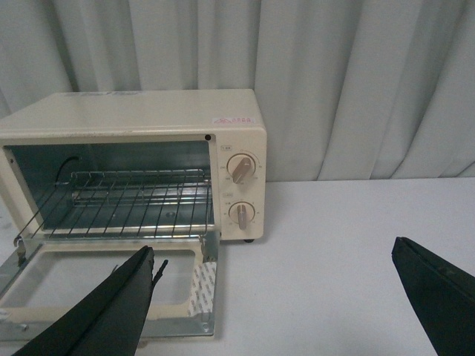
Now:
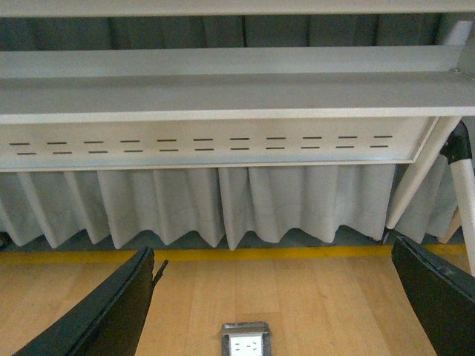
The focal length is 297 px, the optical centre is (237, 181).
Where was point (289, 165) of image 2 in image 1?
hidden
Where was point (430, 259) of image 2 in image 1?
on the gripper
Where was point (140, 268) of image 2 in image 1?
on the gripper
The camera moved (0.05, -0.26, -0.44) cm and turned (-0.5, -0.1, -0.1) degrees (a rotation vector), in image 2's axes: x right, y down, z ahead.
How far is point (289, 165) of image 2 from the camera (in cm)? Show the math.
Match in image 1: hidden, so can't triangulate
Estimated depth ~ 82.7 cm
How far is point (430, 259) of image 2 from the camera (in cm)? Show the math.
Match in image 1: it moves with the camera, so can't triangulate
Estimated depth ~ 8.3 cm
